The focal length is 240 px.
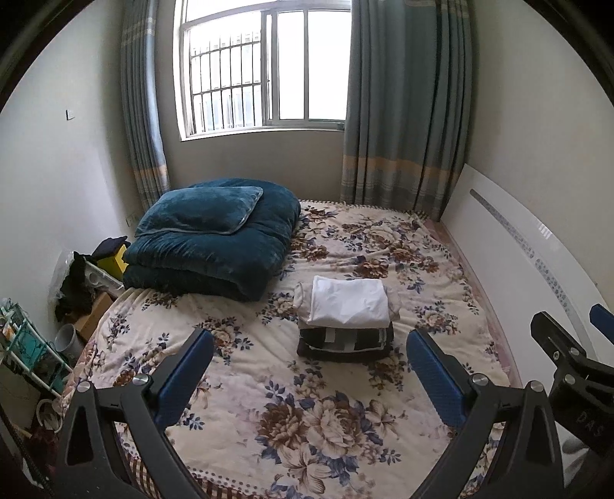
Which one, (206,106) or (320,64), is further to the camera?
(206,106)

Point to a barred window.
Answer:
[265, 65]

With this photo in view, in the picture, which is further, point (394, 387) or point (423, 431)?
point (394, 387)

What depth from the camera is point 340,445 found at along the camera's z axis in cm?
46.2

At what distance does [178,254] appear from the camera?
2.761 ft

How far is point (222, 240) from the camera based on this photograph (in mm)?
865

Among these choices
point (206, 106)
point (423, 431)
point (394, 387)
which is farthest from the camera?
point (206, 106)

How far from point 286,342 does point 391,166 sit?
4.301 feet

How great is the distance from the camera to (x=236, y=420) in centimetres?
51.0

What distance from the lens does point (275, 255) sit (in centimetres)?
94.7

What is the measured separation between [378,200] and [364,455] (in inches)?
62.16

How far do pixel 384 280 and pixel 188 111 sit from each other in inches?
82.52

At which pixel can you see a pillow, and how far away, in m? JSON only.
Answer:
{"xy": [198, 210], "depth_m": 0.998}

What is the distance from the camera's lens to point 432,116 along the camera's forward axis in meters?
1.133

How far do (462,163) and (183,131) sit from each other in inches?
89.45

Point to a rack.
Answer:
(27, 346)

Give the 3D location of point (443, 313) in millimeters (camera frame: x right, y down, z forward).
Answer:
(521, 205, 784)

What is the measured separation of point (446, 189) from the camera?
142.8cm

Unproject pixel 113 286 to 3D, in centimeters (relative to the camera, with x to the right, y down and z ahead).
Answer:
(-137.1, 18.6, 122.1)

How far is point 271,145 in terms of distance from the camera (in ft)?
5.200
